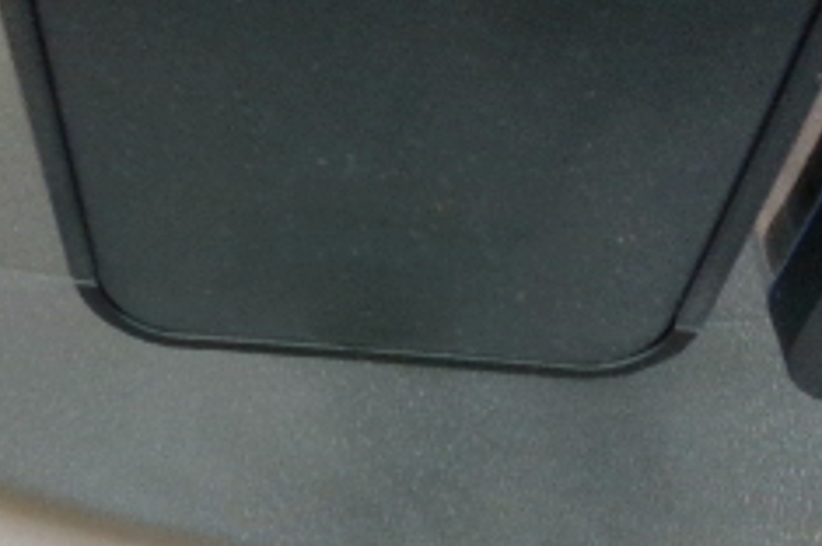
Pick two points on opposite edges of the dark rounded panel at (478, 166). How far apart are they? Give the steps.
True size: about 11.3 cm
Edge pixels: (43, 166), (743, 166)
Size in the image = 743 - 43 = 700 px
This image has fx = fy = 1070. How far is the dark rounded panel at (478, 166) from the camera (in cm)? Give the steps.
Depth = focal length * true size / size in the image = 1070 * 11.3 / 700 = 17.3 cm
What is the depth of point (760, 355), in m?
0.352
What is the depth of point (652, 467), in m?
0.321
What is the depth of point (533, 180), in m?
0.172
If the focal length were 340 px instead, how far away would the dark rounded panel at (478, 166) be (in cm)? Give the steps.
Depth = focal length * true size / size in the image = 340 * 11.3 / 700 = 5.5 cm
